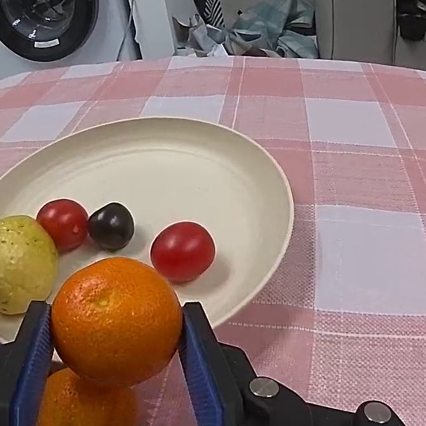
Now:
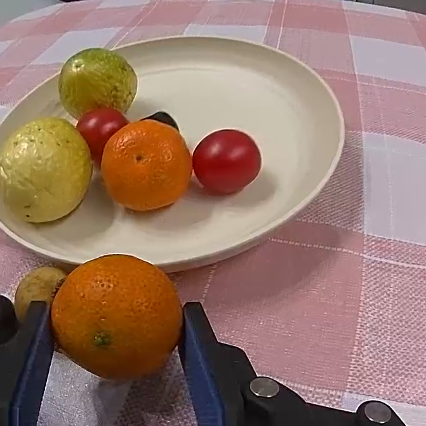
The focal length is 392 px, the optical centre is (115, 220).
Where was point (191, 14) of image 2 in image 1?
[151, 86]
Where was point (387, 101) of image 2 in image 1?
[340, 168]
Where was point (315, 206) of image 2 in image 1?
[267, 287]
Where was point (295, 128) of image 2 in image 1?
[249, 209]
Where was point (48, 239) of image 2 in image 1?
hidden
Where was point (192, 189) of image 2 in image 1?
hidden
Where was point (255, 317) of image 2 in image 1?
hidden
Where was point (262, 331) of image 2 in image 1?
hidden
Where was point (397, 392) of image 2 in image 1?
out of view
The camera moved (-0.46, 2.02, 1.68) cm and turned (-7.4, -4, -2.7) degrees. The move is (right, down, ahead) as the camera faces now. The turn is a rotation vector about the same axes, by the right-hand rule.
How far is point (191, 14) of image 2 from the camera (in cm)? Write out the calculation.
Match in image 1: (151, 86)
Lens distortion: too large to triangulate
Estimated depth ≈ 35.7 cm
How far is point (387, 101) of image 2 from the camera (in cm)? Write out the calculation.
Match in image 1: (340, 168)
Lens distortion: too large to triangulate
Estimated depth ≈ 20.1 cm
